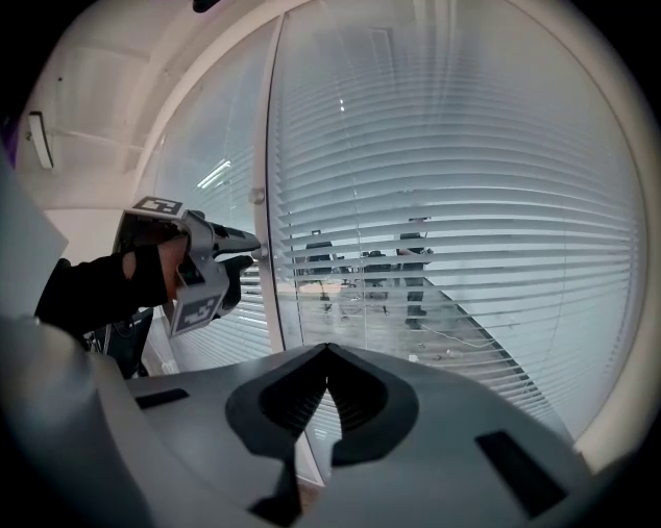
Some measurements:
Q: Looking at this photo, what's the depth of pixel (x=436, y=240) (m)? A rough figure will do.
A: 0.19 meters.
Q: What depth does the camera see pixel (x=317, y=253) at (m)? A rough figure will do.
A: 0.26 meters.
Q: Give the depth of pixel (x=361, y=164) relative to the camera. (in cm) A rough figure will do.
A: 22 centimeters.
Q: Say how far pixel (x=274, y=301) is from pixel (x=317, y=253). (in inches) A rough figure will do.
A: 5 inches.
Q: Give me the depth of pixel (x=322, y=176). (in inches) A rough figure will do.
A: 10 inches.
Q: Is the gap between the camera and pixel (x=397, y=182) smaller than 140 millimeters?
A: No.
